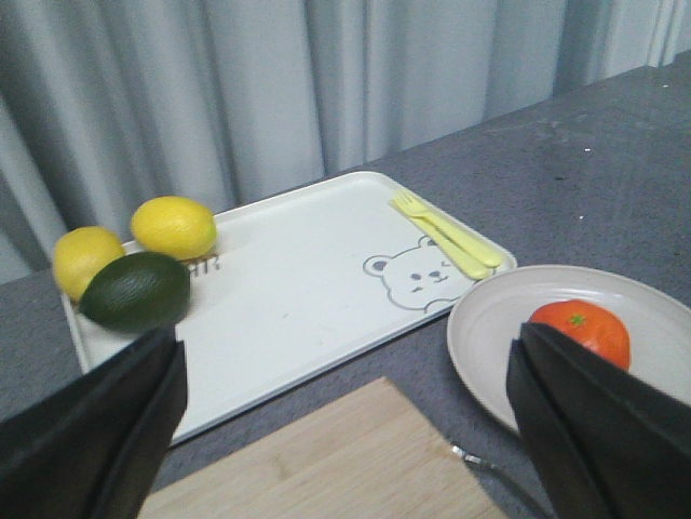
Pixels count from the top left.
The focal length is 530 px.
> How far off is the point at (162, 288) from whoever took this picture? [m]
I'd say 0.423 m.
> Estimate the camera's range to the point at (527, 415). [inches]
Approximately 4.0 in.
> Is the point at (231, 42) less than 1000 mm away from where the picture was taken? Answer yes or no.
yes
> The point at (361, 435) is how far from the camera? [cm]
Looks like 34.6 cm.
